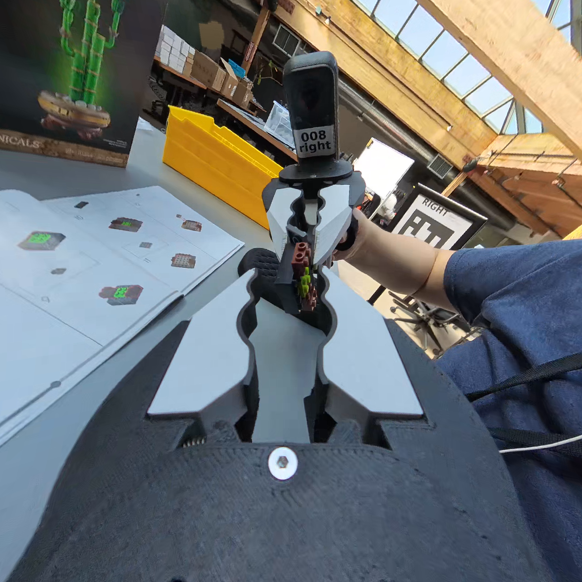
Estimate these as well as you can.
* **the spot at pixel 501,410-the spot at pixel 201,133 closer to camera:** spot at pixel 501,410
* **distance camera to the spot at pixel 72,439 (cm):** 14
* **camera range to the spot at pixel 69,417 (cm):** 15
